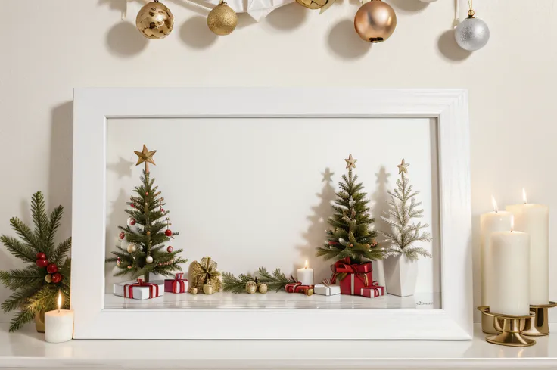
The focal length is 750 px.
Input: I need the length of the lit candle near (538, 245).
[A] 22 cm
[B] 56 cm
[C] 35 cm
[D] 13 cm
Output: A
